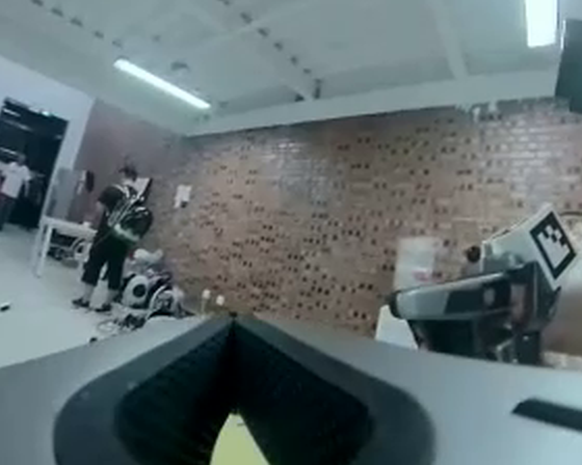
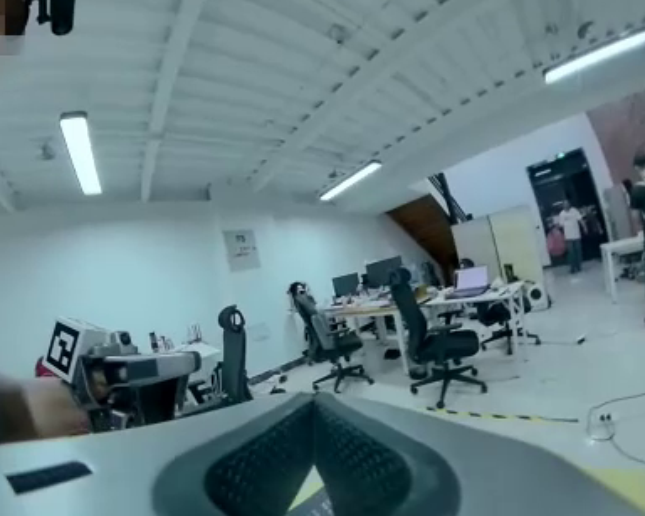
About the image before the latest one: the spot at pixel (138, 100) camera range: 12.2 feet.
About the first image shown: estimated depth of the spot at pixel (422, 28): 7.0 feet.
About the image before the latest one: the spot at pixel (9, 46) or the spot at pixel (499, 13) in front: The spot at pixel (499, 13).
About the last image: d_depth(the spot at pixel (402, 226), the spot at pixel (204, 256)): 8.6 feet.
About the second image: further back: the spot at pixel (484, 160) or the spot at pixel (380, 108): The spot at pixel (484, 160).
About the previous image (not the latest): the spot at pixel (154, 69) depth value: 10.8 feet.
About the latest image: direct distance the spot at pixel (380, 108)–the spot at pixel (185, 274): 10.6 feet.
